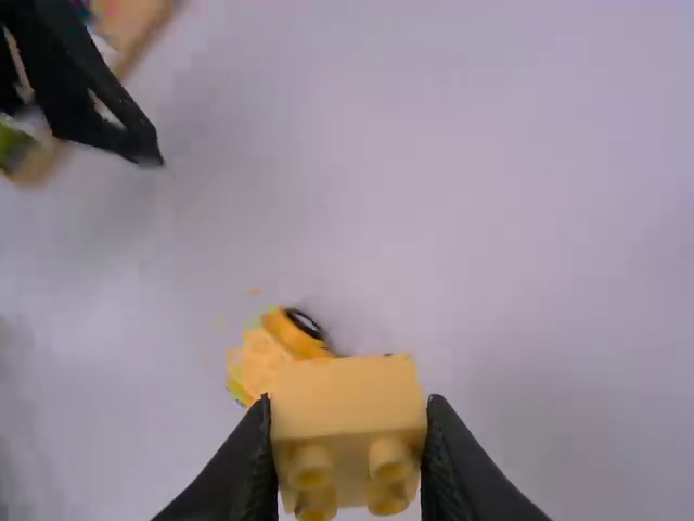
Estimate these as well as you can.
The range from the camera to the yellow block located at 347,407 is 3.2 in.
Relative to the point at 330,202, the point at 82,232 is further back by 3.8 in.
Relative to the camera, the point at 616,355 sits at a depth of 8.0 in.
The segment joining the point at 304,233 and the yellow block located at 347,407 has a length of 8.4 in.
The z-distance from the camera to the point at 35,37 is 6.6 in.
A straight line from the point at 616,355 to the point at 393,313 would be 4.5 in long.
